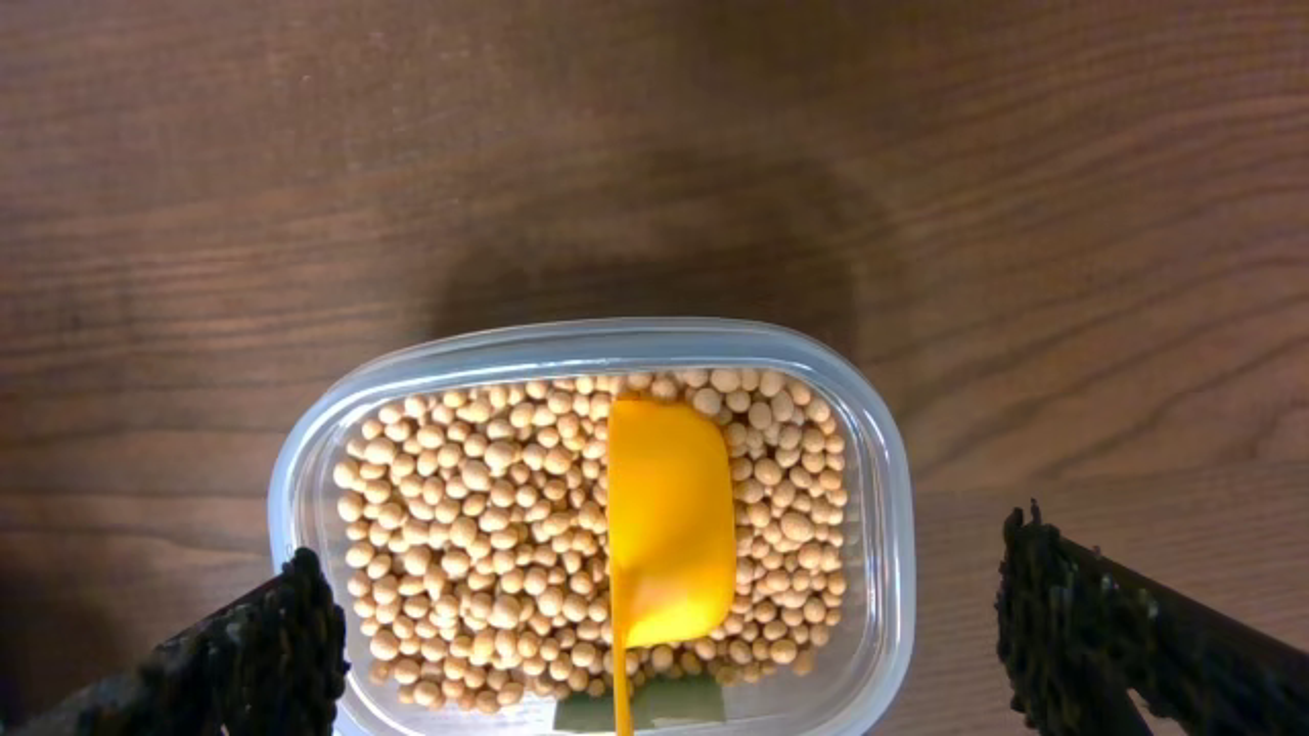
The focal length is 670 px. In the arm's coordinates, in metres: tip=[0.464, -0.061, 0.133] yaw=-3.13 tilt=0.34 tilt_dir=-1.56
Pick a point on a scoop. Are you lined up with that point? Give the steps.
Scoop: at (669, 477)
Going straight down, the gripper lands at: (649, 481)
Offset right in the picture ≈ 0.005 m
Offset up in the picture ≈ 0.001 m
Picture right, in the arm's axes = (cos(yaw), sin(yaw)) = (cos(-3.13), sin(-3.13)) = (-1.000, -0.012)
Picture up, in the arm's axes = (-sin(yaw), cos(yaw)) = (0.012, -1.000)
Move = offset right · picture right + offset up · picture up = 0.005 · (-1.000, -0.012) + 0.001 · (0.012, -1.000) = (-0.005, -0.001) m
New position = tip + move = (0.464, -0.061) + (-0.005, -0.001) = (0.459, -0.062) m
Distance to move = √((-0.005)² + (-0.001)²) = 0.005 m
Lined up (within 0.02 m)? 0.005 < 0.02, so yes
